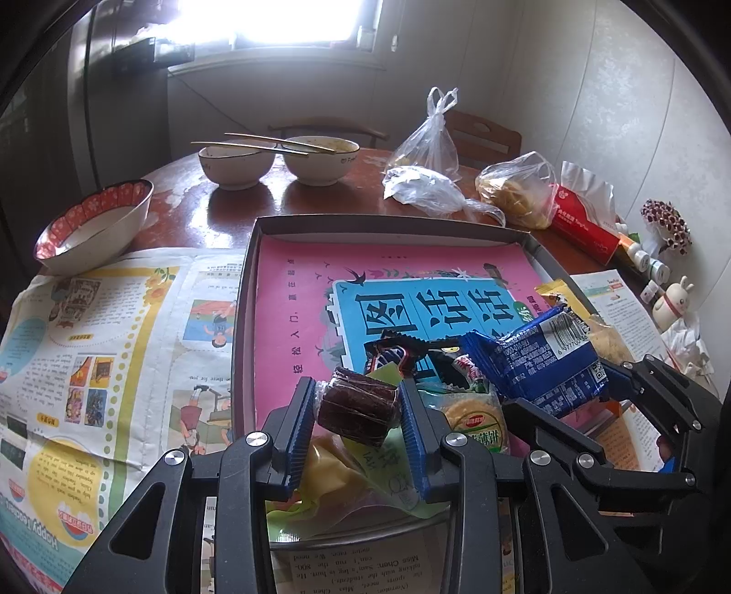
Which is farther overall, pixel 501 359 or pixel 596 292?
pixel 596 292

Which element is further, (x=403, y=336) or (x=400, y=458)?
(x=403, y=336)

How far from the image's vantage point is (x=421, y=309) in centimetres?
21.1

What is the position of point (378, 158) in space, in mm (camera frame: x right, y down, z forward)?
(38, -325, 528)

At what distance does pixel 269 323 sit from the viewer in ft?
0.581

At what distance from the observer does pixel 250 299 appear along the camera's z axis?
0.567 ft

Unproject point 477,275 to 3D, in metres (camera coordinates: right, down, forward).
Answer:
(0.113, -0.036, 0.254)

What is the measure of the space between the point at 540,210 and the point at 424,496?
18.92 inches

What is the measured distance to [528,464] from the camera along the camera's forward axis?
0.204 ft

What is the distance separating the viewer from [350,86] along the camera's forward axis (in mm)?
893

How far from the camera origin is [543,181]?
369mm

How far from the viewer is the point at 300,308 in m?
0.192

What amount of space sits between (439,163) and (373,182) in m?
0.118

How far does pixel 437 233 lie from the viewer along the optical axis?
26.7 centimetres

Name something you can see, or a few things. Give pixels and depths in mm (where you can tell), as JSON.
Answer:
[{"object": "shallow grey tray", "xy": [242, 293], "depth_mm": 160}, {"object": "red-patterned bowl", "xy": [92, 224]}, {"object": "pink booklet", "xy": [302, 311], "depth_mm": 191}, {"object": "dark brown wrapped sweet", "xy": [357, 409], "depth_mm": 102}, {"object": "round wooden table", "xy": [238, 215], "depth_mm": 294}, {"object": "red carton", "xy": [585, 229], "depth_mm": 382}]

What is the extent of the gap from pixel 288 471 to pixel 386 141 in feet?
3.974

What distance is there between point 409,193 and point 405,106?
101.7cm
